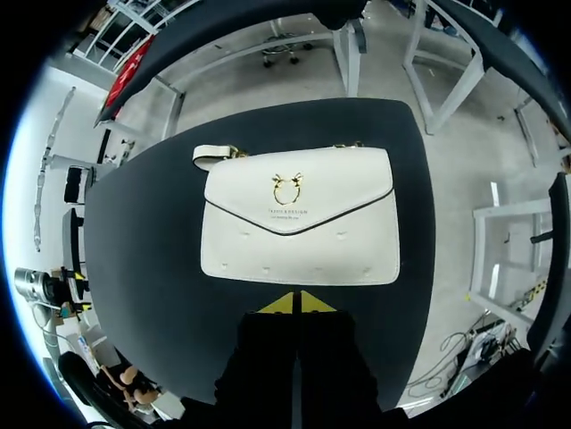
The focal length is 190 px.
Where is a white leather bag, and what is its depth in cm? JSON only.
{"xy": [300, 223], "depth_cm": 15.7}
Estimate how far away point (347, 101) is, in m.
0.220
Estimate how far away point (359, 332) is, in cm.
20.3
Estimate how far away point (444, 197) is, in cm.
81.9
